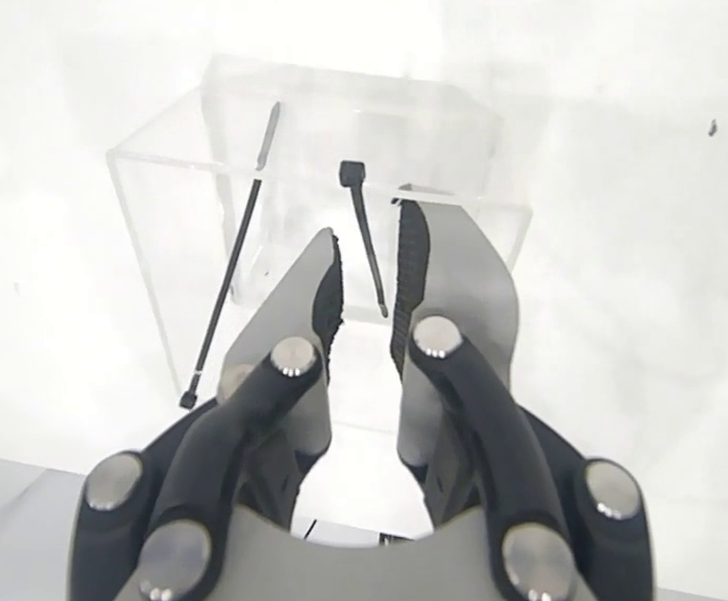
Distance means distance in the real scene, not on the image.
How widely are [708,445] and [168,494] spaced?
0.217m

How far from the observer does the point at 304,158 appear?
13.9 centimetres

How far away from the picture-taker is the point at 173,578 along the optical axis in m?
0.066

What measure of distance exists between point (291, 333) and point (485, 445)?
0.036m

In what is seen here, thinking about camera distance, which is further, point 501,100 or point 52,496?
point 52,496

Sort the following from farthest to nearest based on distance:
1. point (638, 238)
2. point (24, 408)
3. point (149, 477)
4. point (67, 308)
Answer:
point (24, 408) > point (67, 308) > point (638, 238) > point (149, 477)

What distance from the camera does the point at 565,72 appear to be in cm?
10.9

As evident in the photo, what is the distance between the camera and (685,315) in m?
0.155

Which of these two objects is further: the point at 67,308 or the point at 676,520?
the point at 676,520

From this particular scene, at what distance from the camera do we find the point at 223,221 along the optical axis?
0.162 meters

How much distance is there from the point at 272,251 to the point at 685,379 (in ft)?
0.514

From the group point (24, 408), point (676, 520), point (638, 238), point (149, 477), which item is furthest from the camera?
point (24, 408)

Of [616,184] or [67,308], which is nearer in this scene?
[616,184]

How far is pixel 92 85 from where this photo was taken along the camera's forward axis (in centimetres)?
13.2

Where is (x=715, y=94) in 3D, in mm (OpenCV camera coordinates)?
(86, -50, 107)

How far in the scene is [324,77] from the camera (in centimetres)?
12.0

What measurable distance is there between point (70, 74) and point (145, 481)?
0.404ft

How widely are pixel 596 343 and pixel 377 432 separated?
0.366ft

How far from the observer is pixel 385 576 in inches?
2.78

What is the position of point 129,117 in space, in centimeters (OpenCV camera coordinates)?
(-7.1, -5.7, 13.9)

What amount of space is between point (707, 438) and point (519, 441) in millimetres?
180

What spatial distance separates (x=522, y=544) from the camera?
6.6cm

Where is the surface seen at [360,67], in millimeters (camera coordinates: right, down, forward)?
(0, -62, 116)
